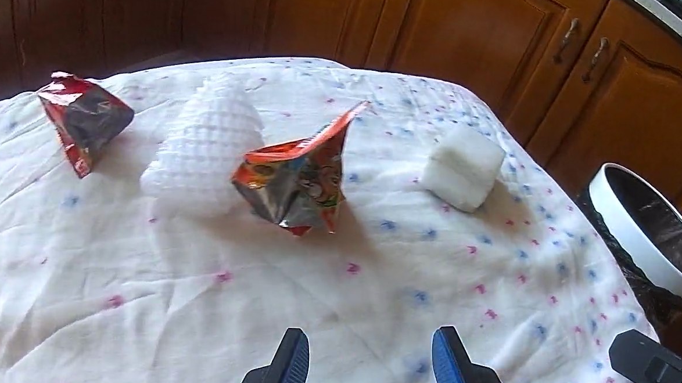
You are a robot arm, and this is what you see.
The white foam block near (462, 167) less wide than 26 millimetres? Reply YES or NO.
NO
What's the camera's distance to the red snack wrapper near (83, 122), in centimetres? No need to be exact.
approx. 18 centimetres
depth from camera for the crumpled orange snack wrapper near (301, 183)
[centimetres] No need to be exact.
approx. 20 centimetres
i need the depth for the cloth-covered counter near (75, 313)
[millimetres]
approx. 149 millimetres
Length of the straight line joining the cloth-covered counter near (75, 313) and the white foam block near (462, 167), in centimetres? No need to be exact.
approx. 29 centimetres
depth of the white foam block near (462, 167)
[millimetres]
approx. 277 millimetres
